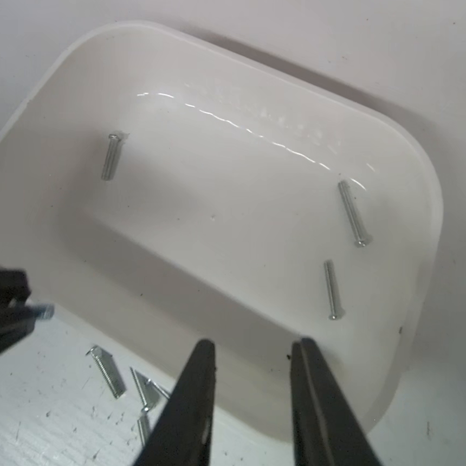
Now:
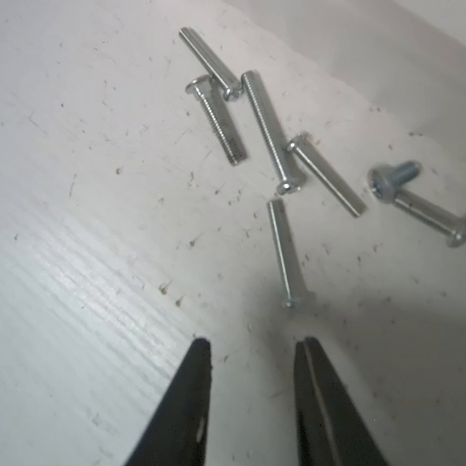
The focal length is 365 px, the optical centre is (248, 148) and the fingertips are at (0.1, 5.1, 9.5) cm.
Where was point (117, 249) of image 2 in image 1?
out of view
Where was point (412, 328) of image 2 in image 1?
out of view
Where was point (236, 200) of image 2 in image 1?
[120, 420]
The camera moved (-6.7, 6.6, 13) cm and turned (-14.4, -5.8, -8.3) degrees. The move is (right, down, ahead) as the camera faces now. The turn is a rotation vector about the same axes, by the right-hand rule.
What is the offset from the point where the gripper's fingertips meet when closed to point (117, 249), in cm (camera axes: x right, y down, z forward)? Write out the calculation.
Same point in image 1: out of view, so can't triangulate
Depth ≈ 13.0 cm
Right of the camera ≈ -4.7 cm
Down from the camera ≈ 3.3 cm
Offset = (right, down, depth) - fingertips = (-4.7, 3.3, 13.0) - (0.1, 5.1, 9.5) = (-4.8, -1.8, 3.5) cm
Between the fingers? no
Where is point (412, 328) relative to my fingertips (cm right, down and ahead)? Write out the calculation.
Same point in image 1: out of view, so can't triangulate
Depth ≈ 11.9 cm
Right of the camera ≈ 5.3 cm
Down from the camera ≈ 5.5 cm
Offset = (right, down, depth) - fingertips = (5.3, 5.5, 11.9) - (0.1, 5.1, 9.5) = (5.2, 0.4, 2.4) cm
Between the fingers? no
